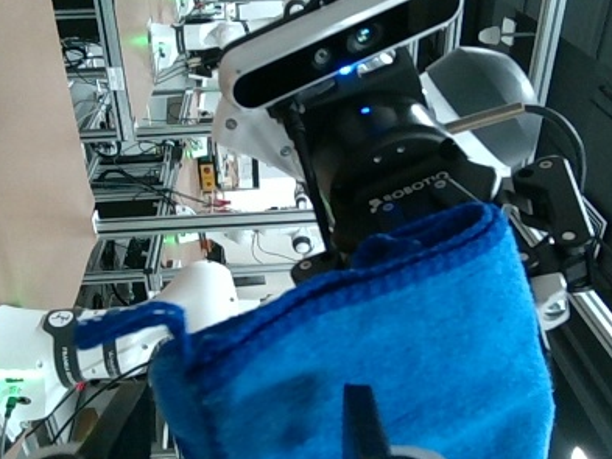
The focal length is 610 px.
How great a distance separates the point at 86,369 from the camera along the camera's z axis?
3.118ft

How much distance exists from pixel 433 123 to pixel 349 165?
0.055 meters

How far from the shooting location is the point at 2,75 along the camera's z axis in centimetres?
105.5

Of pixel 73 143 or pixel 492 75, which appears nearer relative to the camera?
pixel 492 75

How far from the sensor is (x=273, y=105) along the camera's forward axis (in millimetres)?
336

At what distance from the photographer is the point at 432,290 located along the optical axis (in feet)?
0.559

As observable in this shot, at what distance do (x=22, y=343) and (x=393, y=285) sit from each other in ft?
2.985

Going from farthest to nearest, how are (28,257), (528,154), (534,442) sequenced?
(28,257) > (528,154) > (534,442)

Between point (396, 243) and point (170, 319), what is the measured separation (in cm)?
7.0

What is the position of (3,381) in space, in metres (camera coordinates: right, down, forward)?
(-0.470, 0.237, 0.924)

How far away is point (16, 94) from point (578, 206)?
111.2cm

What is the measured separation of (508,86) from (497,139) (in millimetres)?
57

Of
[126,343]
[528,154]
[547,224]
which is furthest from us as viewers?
[126,343]

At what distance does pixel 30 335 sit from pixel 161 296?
210 mm

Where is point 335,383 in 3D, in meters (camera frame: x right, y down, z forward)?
(0.008, 0.042, 0.166)

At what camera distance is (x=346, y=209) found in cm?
31.3

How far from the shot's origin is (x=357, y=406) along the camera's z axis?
5.77 inches

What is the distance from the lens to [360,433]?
0.134 meters

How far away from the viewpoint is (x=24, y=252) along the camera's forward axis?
112.1 centimetres

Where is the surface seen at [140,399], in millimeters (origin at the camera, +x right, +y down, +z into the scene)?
(-42, 43, 152)

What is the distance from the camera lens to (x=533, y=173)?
0.904 ft

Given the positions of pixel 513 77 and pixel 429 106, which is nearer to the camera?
pixel 429 106

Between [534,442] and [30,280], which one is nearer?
[534,442]
